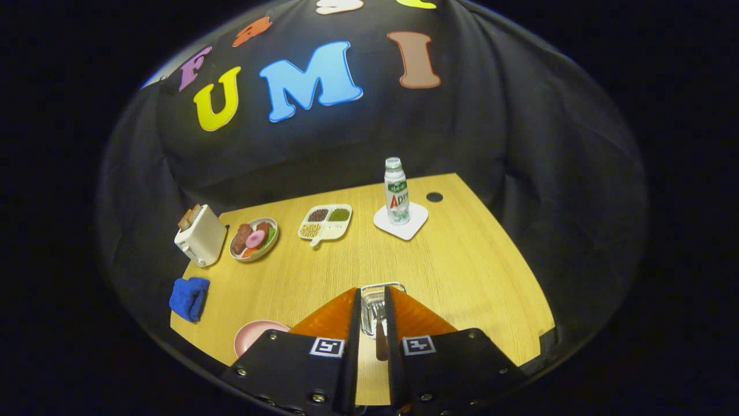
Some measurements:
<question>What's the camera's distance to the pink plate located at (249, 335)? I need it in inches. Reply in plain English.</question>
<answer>10.2 inches, roughly.</answer>
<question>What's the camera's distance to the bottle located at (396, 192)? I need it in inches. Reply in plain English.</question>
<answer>18.1 inches, roughly.</answer>
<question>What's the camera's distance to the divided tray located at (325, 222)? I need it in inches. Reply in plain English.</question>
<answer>22.4 inches, roughly.</answer>
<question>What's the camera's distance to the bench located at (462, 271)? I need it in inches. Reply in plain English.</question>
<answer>14.6 inches, roughly.</answer>
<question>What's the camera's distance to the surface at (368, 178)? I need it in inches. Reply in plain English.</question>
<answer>29.6 inches, roughly.</answer>
